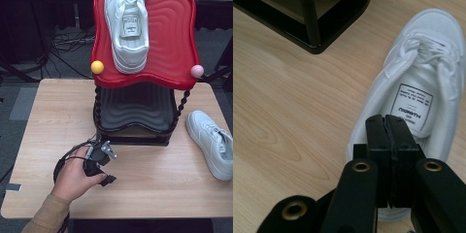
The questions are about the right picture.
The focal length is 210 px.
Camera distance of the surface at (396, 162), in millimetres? 77 millimetres
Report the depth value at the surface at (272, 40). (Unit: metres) 0.322 metres
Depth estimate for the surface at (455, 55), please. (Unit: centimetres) 20.5 centimetres
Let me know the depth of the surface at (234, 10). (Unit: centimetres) 35.0 centimetres
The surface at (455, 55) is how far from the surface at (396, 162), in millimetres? 175 millimetres
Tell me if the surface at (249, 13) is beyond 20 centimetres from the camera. yes
